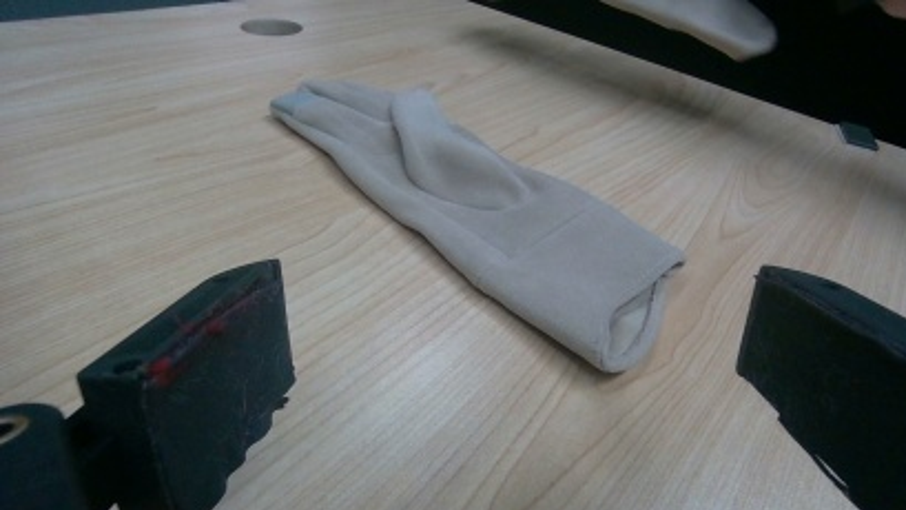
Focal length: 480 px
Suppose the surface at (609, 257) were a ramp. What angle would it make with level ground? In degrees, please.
7
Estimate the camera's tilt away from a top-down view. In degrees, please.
51
